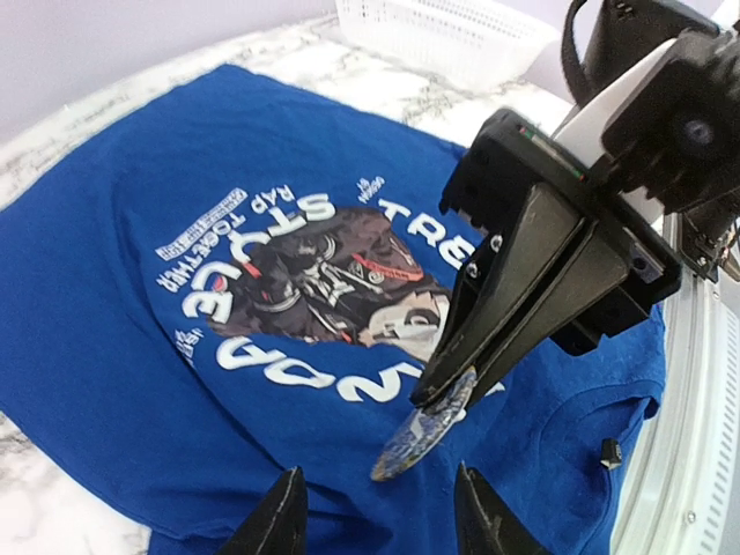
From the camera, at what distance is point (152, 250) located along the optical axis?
25.1cm

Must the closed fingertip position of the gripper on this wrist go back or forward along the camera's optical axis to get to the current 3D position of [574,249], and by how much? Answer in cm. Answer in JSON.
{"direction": "forward", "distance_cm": 2.3}

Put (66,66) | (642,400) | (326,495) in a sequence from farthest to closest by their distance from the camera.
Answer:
(66,66), (642,400), (326,495)

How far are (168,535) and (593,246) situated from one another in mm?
228

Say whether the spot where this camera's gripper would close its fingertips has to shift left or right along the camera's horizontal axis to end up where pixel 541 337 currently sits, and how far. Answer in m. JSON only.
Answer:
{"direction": "right", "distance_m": 0.049}

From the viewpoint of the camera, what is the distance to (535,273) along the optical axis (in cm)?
11.4

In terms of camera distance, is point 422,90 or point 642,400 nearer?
point 642,400

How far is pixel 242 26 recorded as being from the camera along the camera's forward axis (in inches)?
21.69

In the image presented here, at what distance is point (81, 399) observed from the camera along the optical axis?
0.601 feet

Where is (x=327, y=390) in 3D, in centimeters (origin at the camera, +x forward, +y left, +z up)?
(21.3, 2.8, -5.9)

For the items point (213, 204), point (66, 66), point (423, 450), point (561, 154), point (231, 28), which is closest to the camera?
point (423, 450)

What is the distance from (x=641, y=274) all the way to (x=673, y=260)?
15 millimetres

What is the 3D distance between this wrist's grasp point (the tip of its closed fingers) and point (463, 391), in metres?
0.035

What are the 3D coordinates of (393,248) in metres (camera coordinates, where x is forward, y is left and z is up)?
(0.293, -0.012, 0.028)

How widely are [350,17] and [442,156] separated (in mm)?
351

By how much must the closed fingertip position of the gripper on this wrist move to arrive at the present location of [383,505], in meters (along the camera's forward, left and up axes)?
(0.086, -0.002, -0.060)

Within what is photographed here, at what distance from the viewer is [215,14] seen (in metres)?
0.495

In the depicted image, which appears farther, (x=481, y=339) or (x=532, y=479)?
(x=532, y=479)

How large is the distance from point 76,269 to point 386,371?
9.43 inches

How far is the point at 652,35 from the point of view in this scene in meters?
0.116

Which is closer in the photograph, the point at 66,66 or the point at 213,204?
the point at 213,204

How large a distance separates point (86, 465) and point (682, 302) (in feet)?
1.710

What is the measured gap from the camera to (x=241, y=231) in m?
0.280

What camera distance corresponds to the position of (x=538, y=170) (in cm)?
12.3

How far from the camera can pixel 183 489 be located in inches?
6.50

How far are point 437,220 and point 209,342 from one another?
0.202 m

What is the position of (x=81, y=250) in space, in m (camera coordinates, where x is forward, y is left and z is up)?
(0.244, 0.231, 0.027)
